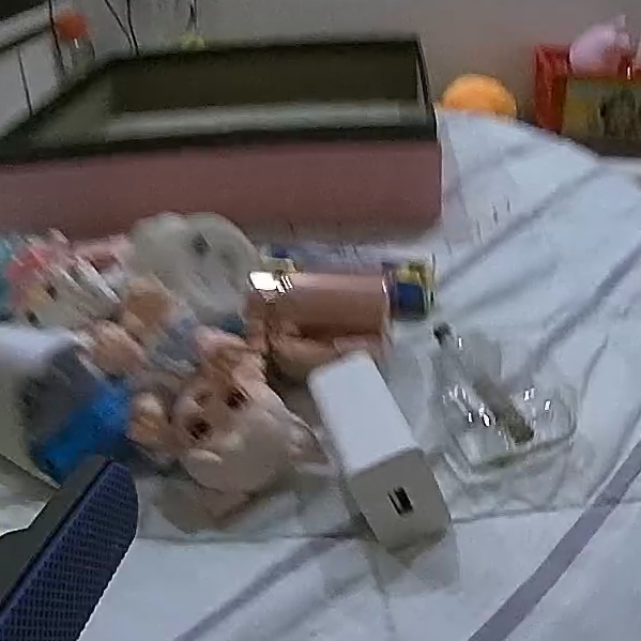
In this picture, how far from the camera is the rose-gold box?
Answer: 13.5 in.
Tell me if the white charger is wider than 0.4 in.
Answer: Yes.
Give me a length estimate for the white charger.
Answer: 2.5 in.
